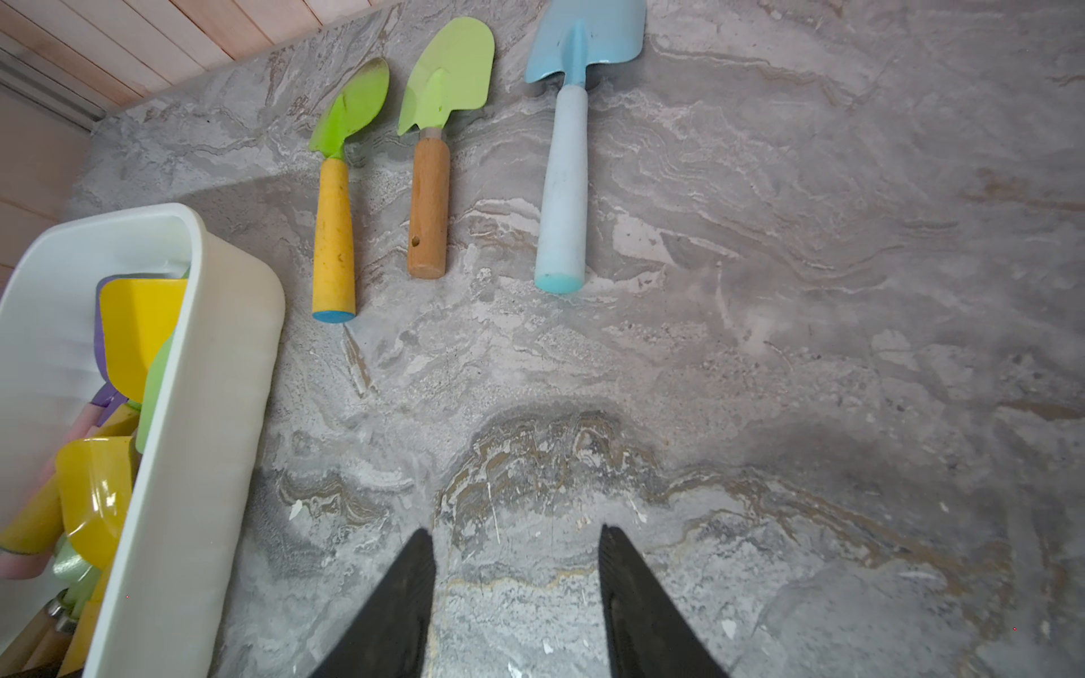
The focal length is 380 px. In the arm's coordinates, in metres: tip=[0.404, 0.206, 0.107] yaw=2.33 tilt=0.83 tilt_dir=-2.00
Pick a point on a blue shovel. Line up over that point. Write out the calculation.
Blue shovel: pixel (564, 175)
Spot straight below the gripper: (595, 507)
Error right in the image ≈ -0.002 m
Error up in the image ≈ 0.146 m
Image right, in the arm's axes = (cos(yaw), sin(yaw)) = (cos(2.33), sin(2.33)) = (-0.688, 0.725)
Image up, in the arm's axes = (-sin(yaw), cos(yaw)) = (-0.725, -0.688)
Move = error right * image right + error up * image up = -0.002 * (-0.688, 0.725) + 0.146 * (-0.725, -0.688) = (-0.104, -0.102) m
Goal = tip + move = (0.404, 0.206) + (-0.104, -0.102) = (0.300, 0.104) m
Distance to move = sqrt((-0.104)^2 + (-0.102)^2) = 0.146 m
Lined up before the move (within 0.02 m)? 0.146 >= 0.02, so no
